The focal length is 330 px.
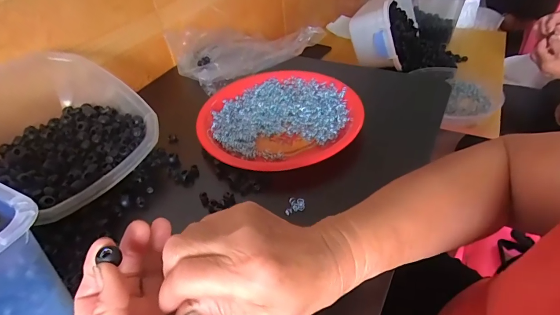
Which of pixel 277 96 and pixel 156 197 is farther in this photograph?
pixel 277 96

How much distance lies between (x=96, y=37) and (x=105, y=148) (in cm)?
23.0

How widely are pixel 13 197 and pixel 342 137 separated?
1.126ft

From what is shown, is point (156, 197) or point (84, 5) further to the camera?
point (84, 5)

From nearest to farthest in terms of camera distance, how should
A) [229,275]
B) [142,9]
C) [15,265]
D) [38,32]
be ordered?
1. [229,275]
2. [15,265]
3. [38,32]
4. [142,9]

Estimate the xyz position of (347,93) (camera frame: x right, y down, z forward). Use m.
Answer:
(0.102, -0.096, 0.501)

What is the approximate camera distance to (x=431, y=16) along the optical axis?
3.920 ft

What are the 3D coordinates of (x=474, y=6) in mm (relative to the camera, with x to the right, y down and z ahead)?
(761, -592, 1310)

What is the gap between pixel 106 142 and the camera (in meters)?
0.416

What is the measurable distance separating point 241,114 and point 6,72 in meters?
0.303

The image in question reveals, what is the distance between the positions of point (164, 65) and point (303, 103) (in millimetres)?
305

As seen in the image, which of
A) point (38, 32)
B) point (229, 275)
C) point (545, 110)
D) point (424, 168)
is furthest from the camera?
point (545, 110)

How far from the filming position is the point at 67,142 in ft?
1.371

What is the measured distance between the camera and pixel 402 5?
3.473ft

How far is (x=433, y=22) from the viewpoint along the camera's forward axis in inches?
46.33

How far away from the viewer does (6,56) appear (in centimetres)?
43.1

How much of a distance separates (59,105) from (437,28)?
3.741ft

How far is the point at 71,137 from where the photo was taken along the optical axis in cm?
42.1

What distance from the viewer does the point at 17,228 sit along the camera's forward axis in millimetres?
203

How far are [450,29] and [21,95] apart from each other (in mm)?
1230

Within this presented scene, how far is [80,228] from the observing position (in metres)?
0.372

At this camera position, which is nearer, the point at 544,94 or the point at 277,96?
the point at 277,96

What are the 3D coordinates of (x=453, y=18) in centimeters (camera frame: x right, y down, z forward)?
(62.1, -49.7, 119.6)
